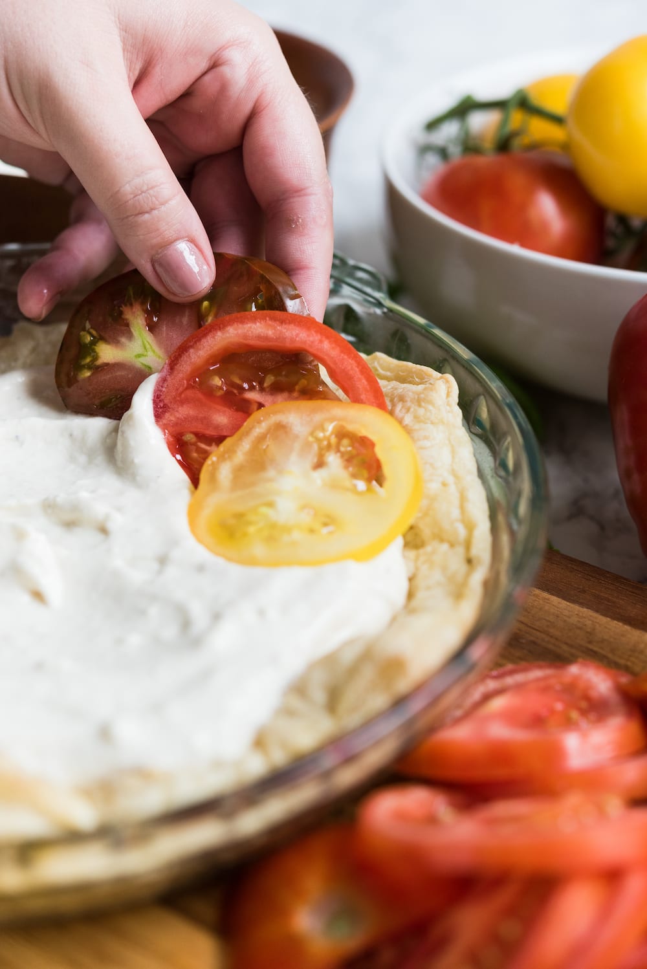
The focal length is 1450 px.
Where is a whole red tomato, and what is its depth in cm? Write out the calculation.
Location: (521, 202)
Edges: (432, 174), (602, 229)
Span in the image = sqrt((602 - 432)**2 + (229 - 174)**2) = 179 px
True span ~ 6.3 cm
Distance from the camera = focal length * true span / span in the image = 1450 * 6.3 / 179 = 51.0 cm
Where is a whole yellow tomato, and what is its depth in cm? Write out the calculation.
Location: (536, 124)
Edges: (489, 146), (577, 77)
Span in the image = sqrt((577 - 489)**2 + (146 - 77)**2) = 112 px
True span ~ 4.3 cm
Distance from the camera = focal length * true span / span in the image = 1450 * 4.3 / 112 = 55.7 cm
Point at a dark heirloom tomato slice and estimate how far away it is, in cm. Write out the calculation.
Location: (152, 328)
Edges: (55, 377), (280, 270)
Span in the image = sqrt((280 - 55)**2 + (377 - 270)**2) = 249 px
True span ~ 7.1 cm
Distance from the camera = focal length * true span / span in the image = 1450 * 7.1 / 249 = 41.3 cm
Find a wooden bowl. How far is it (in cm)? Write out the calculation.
Location: (319, 79)
Edges: (294, 34), (328, 152)
Span in the image = sqrt((328 - 294)**2 + (152 - 34)**2) = 123 px
True span ~ 4.4 cm
Distance from the camera = focal length * true span / span in the image = 1450 * 4.4 / 123 = 51.9 cm
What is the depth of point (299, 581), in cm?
35.4
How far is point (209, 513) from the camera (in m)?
0.368
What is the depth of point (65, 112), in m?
0.375
